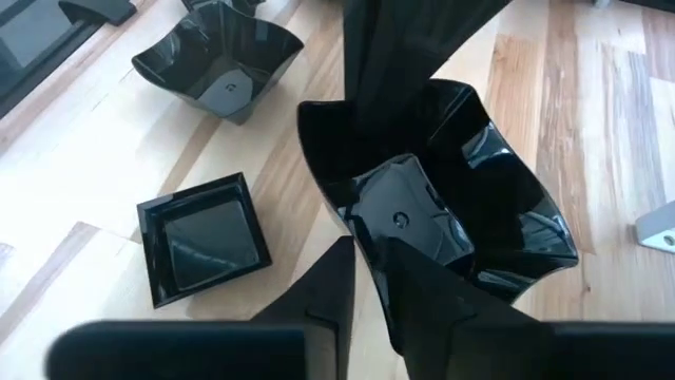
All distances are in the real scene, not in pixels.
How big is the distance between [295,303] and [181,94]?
209 millimetres

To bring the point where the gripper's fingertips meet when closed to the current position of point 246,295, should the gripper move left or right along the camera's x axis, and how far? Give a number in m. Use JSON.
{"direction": "left", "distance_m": 0.061}

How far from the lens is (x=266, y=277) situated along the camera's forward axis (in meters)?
0.195

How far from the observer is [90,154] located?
22.8 cm

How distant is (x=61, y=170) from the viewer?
0.222 metres

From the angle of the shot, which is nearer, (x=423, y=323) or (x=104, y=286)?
(x=423, y=323)

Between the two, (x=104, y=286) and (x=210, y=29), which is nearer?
(x=104, y=286)

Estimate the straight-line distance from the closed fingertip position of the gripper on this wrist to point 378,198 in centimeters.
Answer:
1.9

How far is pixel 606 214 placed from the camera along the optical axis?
8.84 inches

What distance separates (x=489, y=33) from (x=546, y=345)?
1.097 feet

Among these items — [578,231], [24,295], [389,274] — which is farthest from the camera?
[578,231]

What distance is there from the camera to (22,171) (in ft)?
0.722

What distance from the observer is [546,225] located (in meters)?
0.122

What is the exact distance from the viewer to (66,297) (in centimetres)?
18.5

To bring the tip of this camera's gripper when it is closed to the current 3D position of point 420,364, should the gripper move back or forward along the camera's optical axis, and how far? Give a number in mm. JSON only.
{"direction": "back", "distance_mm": 34}

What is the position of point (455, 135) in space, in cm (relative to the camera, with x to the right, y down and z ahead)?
(4.6, -2.2, 13.5)

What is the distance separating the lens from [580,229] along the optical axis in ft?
0.717

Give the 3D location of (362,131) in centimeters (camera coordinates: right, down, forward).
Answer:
(0.9, -2.2, 12.7)

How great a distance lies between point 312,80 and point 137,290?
0.614 ft

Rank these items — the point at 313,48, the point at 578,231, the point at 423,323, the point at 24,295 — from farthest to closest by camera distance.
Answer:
the point at 313,48
the point at 578,231
the point at 24,295
the point at 423,323

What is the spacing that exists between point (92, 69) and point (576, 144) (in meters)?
0.373

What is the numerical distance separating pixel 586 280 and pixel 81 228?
303 mm

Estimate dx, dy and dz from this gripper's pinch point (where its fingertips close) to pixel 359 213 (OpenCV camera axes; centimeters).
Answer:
(-0.4, -1.1, 0.4)

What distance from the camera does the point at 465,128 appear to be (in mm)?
133

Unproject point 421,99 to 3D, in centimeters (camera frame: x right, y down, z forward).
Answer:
(3.2, -3.5, 13.1)

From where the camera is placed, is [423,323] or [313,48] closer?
[423,323]
